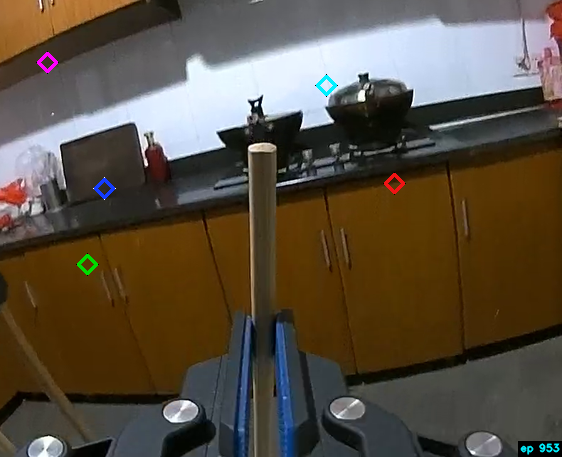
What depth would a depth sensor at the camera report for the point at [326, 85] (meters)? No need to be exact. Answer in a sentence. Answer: I'd say 1.8 metres.
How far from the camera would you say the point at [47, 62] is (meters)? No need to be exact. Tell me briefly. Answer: 1.7 metres from the camera.
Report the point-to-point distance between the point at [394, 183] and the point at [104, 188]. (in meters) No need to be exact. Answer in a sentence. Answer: It's about 1.3 metres.
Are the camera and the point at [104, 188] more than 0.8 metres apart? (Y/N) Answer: Y
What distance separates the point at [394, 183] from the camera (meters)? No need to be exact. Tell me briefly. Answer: Approximately 1.3 metres.
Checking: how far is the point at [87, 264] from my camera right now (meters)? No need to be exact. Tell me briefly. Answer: 1.5 metres, roughly.
